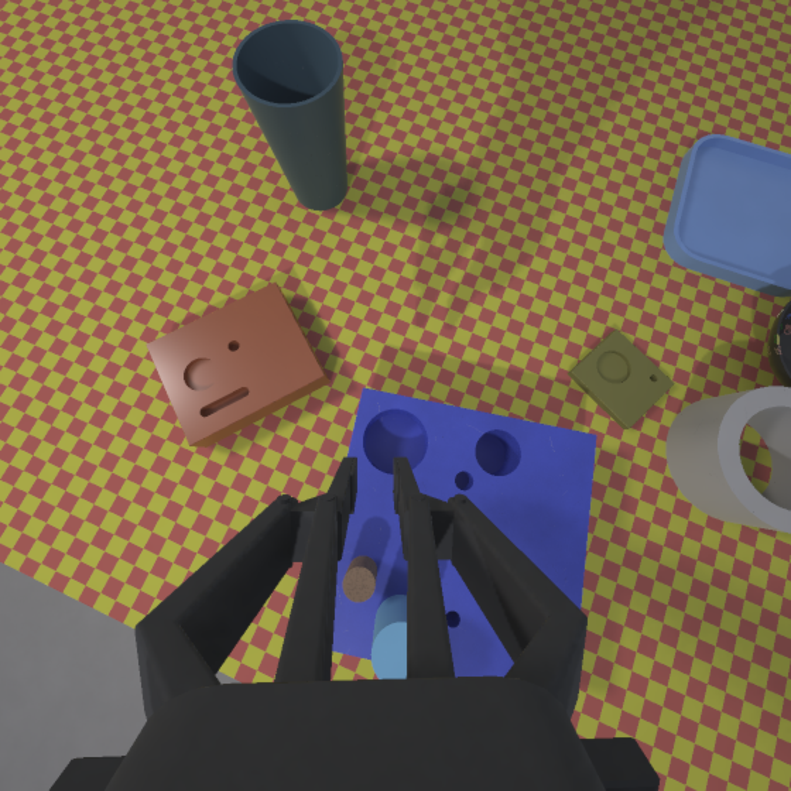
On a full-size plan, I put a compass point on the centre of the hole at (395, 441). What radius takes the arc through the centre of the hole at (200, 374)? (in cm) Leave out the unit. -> 17.0
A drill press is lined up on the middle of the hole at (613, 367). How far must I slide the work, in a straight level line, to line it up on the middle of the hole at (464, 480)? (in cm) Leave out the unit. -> 17.3
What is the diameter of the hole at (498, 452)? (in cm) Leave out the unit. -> 3.4
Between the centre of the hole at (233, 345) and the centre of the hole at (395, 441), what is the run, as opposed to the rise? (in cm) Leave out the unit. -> 15.8
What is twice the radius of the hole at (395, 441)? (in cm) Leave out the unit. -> 4.8
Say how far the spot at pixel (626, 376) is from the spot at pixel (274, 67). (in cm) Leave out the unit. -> 38.5
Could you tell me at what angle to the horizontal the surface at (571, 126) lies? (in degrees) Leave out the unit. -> 0
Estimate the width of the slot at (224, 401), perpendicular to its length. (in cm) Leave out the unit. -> 0.9
